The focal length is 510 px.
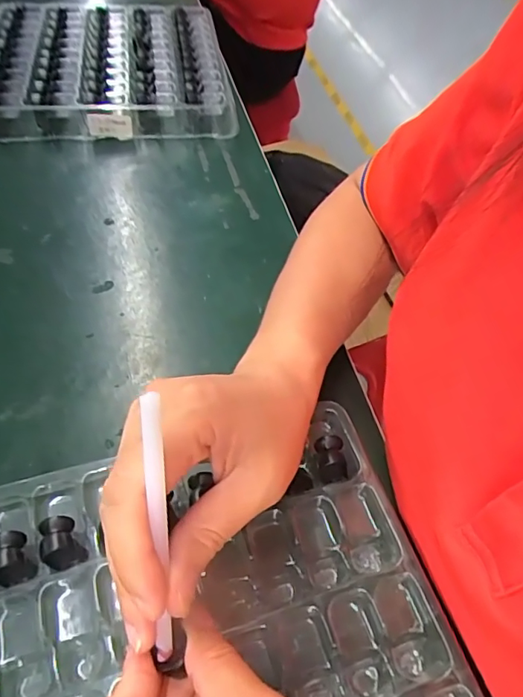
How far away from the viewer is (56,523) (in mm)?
250

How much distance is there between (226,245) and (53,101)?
0.25m

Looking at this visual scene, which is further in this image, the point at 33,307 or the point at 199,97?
the point at 199,97

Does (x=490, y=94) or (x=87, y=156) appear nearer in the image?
(x=490, y=94)

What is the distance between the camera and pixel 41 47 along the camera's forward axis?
58.7 cm

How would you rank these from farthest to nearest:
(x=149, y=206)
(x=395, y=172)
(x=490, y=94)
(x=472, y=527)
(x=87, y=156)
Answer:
(x=87, y=156)
(x=149, y=206)
(x=395, y=172)
(x=490, y=94)
(x=472, y=527)

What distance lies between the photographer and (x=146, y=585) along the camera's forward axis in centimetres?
17.0

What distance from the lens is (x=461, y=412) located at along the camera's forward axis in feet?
0.70

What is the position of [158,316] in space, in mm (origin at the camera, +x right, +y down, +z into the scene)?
(-75, -23, 374)

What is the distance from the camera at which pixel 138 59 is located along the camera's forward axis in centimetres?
57.4

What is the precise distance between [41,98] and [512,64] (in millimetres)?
449

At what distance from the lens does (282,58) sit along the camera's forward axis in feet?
3.77

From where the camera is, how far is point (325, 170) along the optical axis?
2.569 ft

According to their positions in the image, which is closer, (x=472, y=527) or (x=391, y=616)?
(x=472, y=527)

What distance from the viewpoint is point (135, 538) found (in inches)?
6.71

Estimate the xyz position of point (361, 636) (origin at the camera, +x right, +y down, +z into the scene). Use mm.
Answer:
(48, 138, 237)

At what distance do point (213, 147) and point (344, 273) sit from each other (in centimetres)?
28.0

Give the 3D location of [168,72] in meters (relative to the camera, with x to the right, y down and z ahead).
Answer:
(-0.099, -0.296, 0.555)

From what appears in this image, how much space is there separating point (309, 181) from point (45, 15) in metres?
0.39

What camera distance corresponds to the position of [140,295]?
386 mm

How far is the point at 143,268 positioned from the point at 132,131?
199mm

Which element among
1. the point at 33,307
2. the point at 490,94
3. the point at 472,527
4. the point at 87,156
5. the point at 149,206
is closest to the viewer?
the point at 472,527

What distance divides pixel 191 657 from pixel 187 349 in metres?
0.21
